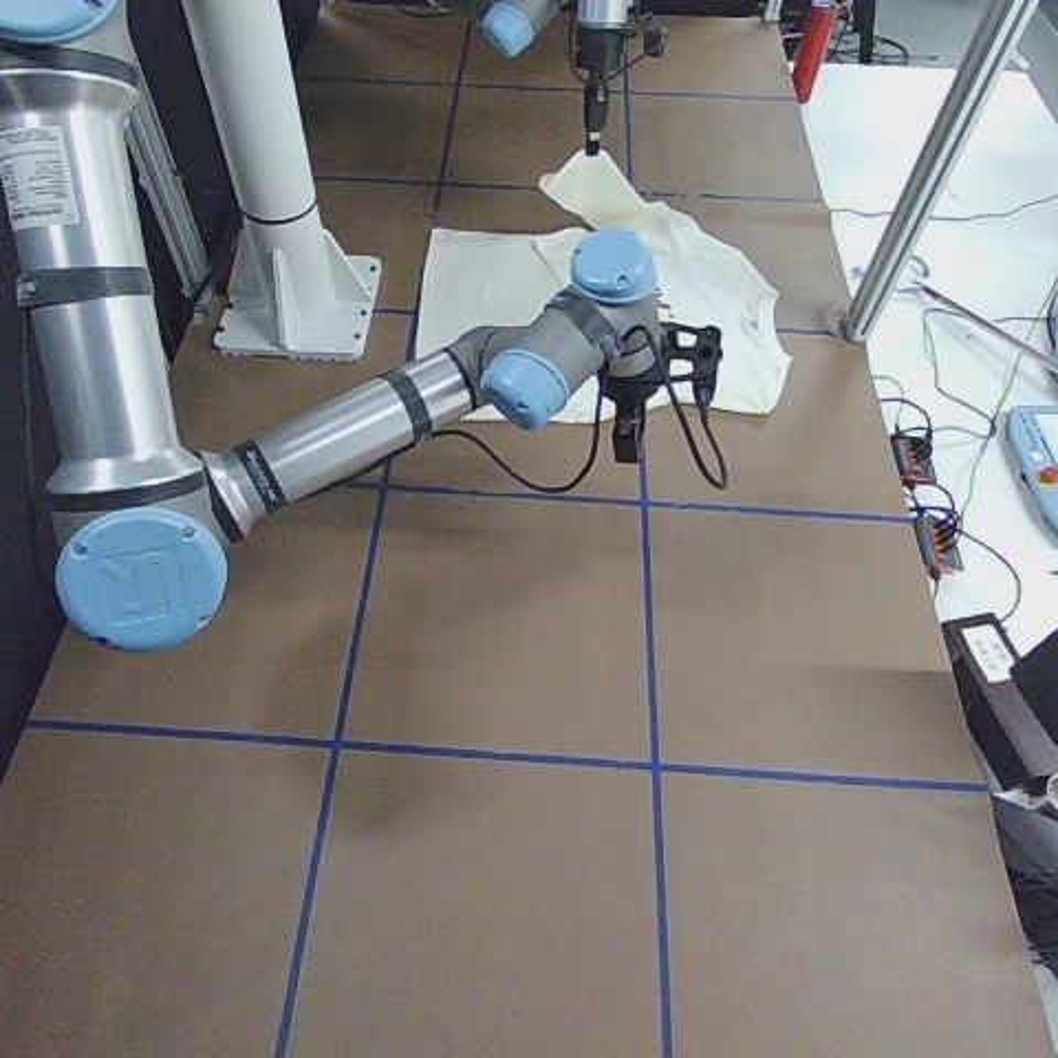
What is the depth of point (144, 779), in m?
0.994
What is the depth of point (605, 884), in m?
0.927
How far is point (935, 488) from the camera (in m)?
1.364
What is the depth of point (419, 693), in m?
1.060
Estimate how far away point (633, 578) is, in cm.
115.8
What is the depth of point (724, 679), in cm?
106.7
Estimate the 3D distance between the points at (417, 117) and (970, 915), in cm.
179.6
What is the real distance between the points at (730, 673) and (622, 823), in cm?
24.9
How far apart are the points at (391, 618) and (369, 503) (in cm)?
20.2
